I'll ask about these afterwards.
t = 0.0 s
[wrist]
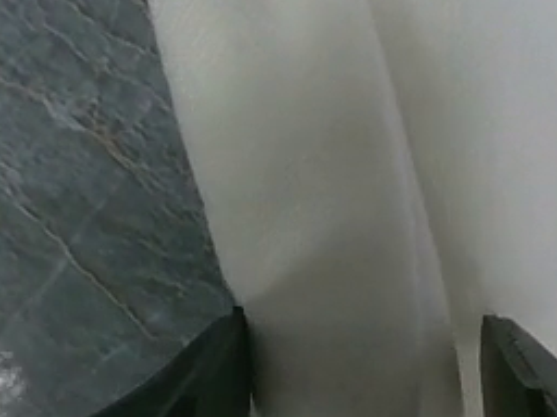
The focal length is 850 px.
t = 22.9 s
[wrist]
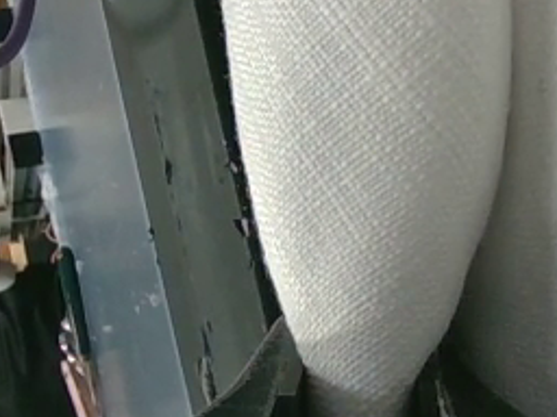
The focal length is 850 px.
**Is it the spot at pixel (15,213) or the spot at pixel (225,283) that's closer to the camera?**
the spot at pixel (225,283)

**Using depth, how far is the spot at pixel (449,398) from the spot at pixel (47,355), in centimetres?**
~97.9 centimetres

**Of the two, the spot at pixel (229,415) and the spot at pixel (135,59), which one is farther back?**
the spot at pixel (135,59)

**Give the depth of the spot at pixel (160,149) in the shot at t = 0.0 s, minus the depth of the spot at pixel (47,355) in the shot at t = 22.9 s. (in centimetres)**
-87.7 centimetres

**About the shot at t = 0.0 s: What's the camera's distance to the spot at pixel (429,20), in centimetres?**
~15.5 centimetres

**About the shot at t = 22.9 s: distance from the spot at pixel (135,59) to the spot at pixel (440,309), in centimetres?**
~23.8 centimetres

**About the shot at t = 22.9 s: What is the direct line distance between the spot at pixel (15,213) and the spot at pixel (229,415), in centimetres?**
~84.3 centimetres

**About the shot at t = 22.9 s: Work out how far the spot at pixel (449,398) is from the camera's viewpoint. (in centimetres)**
~10.5 centimetres

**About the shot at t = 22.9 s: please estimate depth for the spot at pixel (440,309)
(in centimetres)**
~11.0 centimetres

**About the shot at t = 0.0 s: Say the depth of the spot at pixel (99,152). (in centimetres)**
~15.0 centimetres

